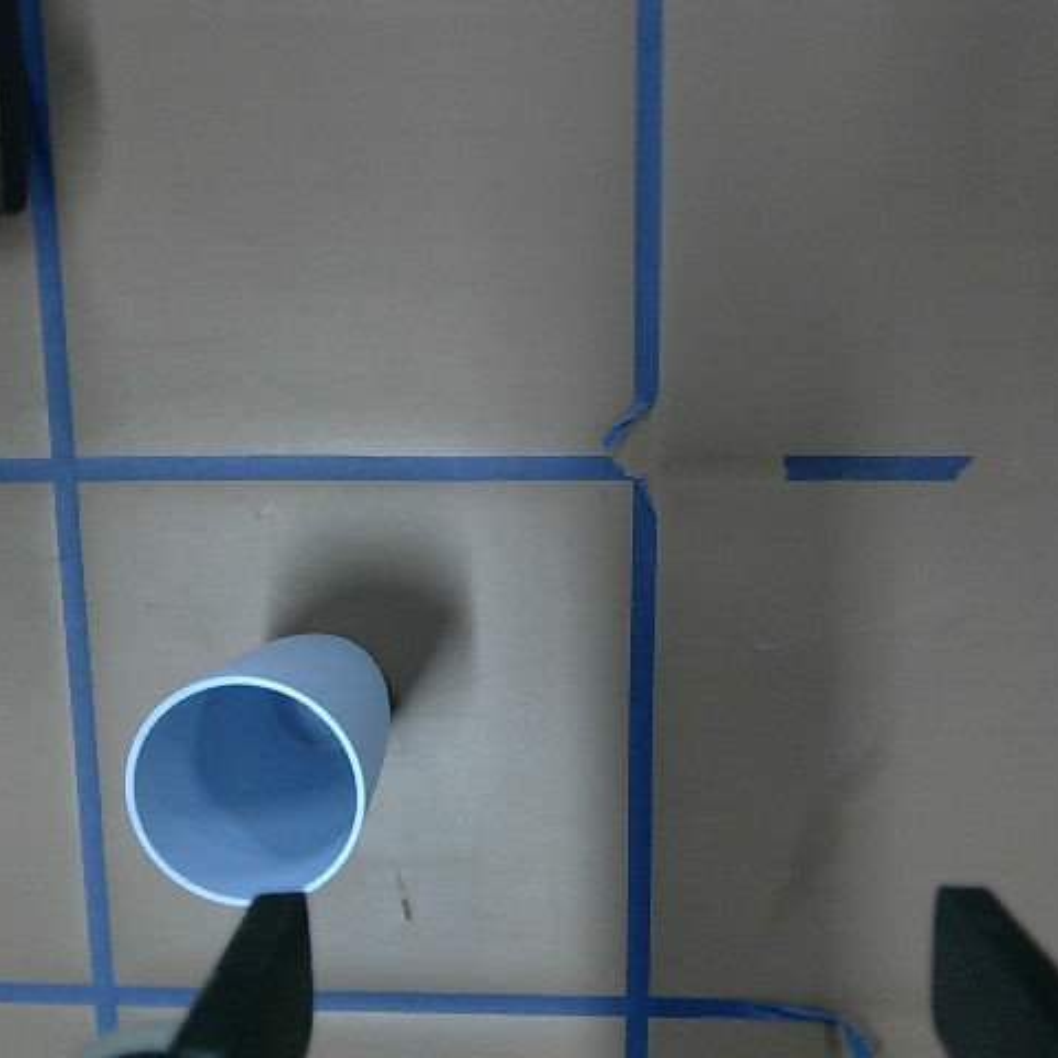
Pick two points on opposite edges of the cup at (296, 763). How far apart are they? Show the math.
Actual size ≈ 9.5 cm
Edge pixels: (141, 841), (389, 717)
Size in pixels = √((389 − 141)² + (841 − 717)²) = 277 px
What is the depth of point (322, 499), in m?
0.420
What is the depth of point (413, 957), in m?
0.452
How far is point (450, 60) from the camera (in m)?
0.391
